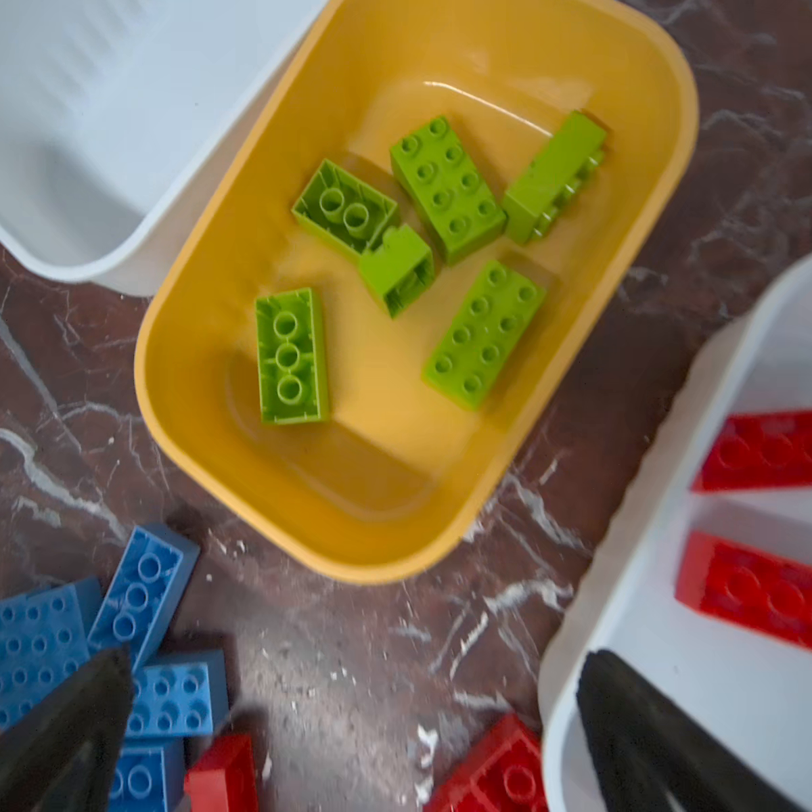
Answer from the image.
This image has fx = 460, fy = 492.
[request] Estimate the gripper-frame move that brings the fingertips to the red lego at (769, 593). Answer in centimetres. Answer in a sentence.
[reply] It's 17.6 centimetres to the right, 6.1 centimetres down and 7.3 centimetres forward in the gripper's frame.
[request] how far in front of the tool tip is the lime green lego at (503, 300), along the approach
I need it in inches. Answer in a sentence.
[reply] Measured along the approach axis, the fingertips are short of the lime green lego at (503, 300) by 6.2 inches.
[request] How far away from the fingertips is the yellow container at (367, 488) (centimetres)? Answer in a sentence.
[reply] Distance from the claw tips to the yellow container at (367, 488) is estimated at 15.0 centimetres.
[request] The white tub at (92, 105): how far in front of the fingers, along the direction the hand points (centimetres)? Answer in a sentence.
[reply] The fingertips would come level with the white tub at (92, 105) after a forward move of 29.0 centimetres.
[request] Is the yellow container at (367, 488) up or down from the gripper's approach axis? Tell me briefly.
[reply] Go down.
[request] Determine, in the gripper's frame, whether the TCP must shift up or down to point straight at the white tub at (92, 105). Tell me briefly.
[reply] Go up.
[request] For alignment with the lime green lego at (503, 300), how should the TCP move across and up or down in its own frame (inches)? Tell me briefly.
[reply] It's 3.1 inches to the right and 1.3 inches up.
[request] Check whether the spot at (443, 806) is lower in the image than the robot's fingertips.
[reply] Yes.
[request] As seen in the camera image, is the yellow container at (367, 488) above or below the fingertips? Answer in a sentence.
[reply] In the camera image, the yellow container at (367, 488) is above the fingertips.
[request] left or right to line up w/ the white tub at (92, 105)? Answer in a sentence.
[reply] To grasp the white tub at (92, 105), the jaws have to slide left.
